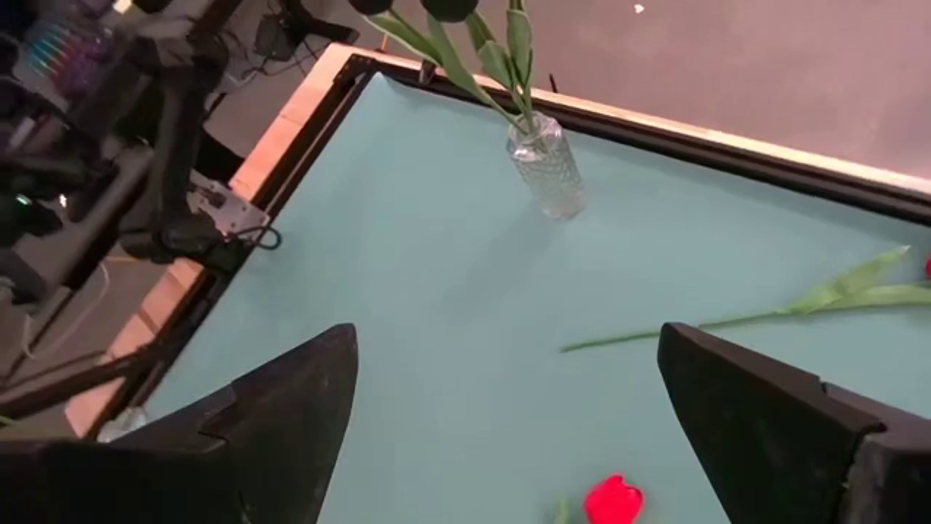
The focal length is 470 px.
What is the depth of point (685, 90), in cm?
155.1
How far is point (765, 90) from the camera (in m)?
1.44
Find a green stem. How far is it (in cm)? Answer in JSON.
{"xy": [748, 319], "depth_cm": 40.9}
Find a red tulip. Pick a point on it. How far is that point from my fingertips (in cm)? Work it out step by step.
Where the fingertips would meet: pixel (520, 342), depth ≈ 10.9 cm
Red tulip: pixel (616, 499), depth ≈ 37.9 cm
Forward = object depth - fingertip depth = 37.9 - 10.9 = 27.0 cm
Right of the fingertips ≈ 10.4 cm
Down from the fingertips ≈ 17.4 cm
Distance = √(forward² + right² + down²) = √(27.0² + 10.4² + 17.4²) = 33.8 cm
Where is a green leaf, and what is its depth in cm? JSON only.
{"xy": [389, 24], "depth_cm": 33.7}
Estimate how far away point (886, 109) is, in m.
1.28
